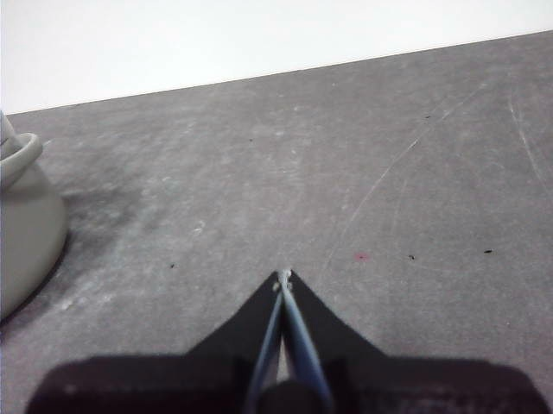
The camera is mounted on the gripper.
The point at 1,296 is 3.5 cm above the tabletop.
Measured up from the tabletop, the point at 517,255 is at 0.0 cm.
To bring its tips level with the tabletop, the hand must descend 11.6 cm.
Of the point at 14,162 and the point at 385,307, the point at 14,162 is higher.
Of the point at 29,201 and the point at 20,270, the point at 29,201 is higher.
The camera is 21.3 cm above the tabletop.
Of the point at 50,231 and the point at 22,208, the point at 50,231 is lower.
